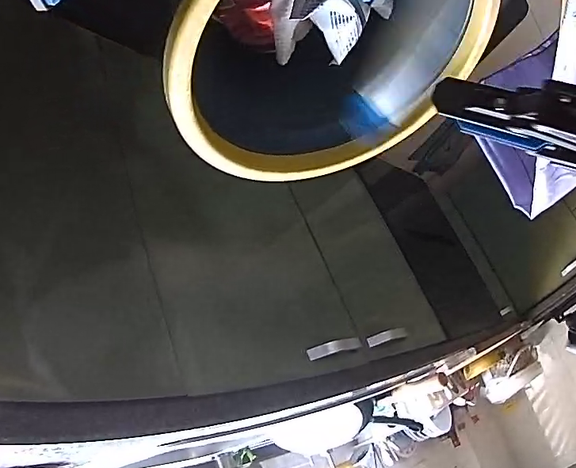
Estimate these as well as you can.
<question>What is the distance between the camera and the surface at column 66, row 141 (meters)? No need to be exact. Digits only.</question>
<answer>0.59</answer>
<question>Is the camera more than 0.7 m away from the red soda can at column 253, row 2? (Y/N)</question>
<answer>N</answer>
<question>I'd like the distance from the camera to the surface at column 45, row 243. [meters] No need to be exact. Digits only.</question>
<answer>0.48</answer>
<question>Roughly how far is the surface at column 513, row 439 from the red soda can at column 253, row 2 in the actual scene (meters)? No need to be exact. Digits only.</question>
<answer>2.60</answer>
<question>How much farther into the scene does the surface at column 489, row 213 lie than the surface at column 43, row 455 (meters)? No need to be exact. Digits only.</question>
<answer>1.54</answer>
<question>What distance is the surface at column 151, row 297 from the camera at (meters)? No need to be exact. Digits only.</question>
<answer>0.56</answer>
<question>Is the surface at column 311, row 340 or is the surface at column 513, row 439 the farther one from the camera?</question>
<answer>surface at column 513, row 439</answer>
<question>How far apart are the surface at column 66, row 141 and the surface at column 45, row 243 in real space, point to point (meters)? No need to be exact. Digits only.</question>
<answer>0.18</answer>
